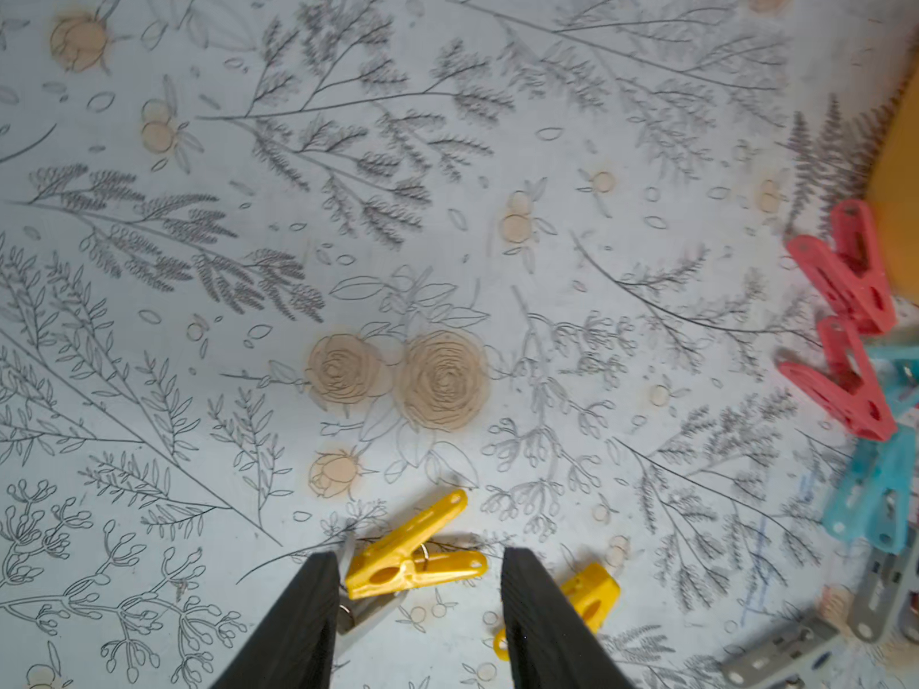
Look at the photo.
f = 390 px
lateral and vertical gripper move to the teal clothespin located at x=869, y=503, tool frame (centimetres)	right by 20.1; down by 4.7
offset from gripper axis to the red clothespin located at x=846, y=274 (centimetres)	right by 18.1; up by 4.0
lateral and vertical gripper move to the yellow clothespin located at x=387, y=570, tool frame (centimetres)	left by 1.0; down by 5.1
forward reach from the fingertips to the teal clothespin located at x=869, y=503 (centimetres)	5.9
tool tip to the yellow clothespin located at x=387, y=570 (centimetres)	6.2
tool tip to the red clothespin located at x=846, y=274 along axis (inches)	3.7
